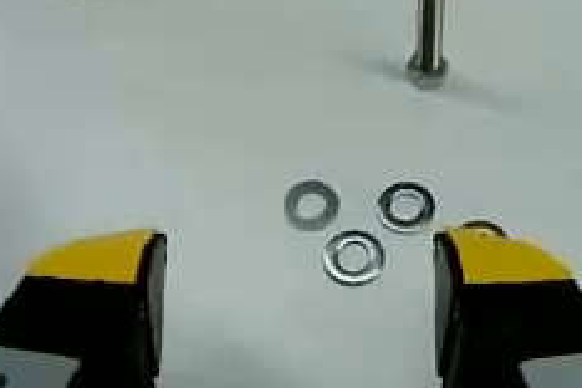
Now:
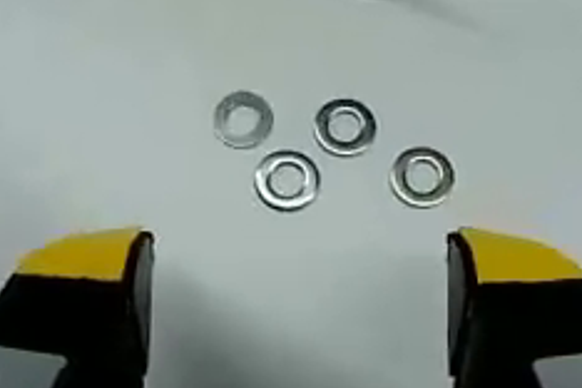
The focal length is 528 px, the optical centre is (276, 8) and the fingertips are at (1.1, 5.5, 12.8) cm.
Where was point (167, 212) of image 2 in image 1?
[241, 288]
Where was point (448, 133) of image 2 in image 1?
[502, 205]
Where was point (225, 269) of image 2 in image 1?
[295, 338]
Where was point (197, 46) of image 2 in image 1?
[265, 141]
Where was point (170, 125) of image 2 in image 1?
[241, 210]
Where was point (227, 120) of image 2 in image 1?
[296, 206]
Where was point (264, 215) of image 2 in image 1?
[333, 289]
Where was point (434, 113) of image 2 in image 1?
[488, 185]
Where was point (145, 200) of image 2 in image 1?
[219, 277]
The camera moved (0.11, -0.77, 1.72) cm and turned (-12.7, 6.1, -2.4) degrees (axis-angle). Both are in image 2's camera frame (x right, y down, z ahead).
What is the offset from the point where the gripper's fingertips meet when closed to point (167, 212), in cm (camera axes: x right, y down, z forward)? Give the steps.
Match in image 1: (241, 288)
Lens distortion: too large to triangulate
Depth by eye ≈ 15.1 cm
Right of the camera ≈ -3.3 cm
Down from the camera ≈ 6.3 cm
From the fingertips = (right, down, depth) − fingertips = (-3.3, 6.3, 15.1) − (1.1, 5.5, 12.8) = (-4.4, 0.8, 2.3) cm
If I closed now, would that point be between the fingertips? no
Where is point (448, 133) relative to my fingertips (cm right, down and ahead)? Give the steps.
Match in image 1: (502, 205)
Lens distortion: too large to triangulate
Depth by eye ≈ 16.0 cm
Right of the camera ≈ 5.5 cm
Down from the camera ≈ 4.0 cm
From the fingertips = (right, down, depth) − fingertips = (5.5, 4.0, 16.0) − (1.1, 5.5, 12.8) = (4.4, -1.5, 3.2) cm
If I closed now, would that point be between the fingertips? no
